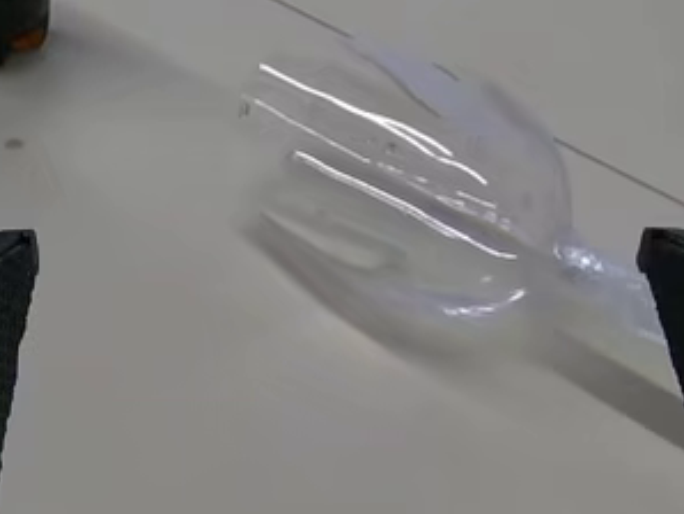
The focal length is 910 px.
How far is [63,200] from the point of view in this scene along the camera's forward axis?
0.993 feet

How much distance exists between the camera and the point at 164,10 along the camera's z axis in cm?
43.8

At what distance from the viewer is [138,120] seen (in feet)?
1.16

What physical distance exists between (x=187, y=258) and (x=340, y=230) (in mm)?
53

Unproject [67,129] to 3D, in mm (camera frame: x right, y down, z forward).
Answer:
(-107, -49, 340)

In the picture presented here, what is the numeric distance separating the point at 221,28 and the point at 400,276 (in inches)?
7.85

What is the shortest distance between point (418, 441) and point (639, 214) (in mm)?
146

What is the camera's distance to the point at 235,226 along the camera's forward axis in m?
0.30

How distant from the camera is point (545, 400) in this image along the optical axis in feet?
0.84

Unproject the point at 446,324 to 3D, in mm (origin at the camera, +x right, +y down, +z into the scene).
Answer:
(30, 19, 273)

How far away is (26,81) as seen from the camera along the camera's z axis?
36.7 centimetres

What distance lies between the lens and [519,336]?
272 millimetres

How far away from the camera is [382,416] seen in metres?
0.24

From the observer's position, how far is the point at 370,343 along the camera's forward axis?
26.5 centimetres

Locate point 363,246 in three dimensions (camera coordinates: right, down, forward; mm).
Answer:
(6, -4, 298)
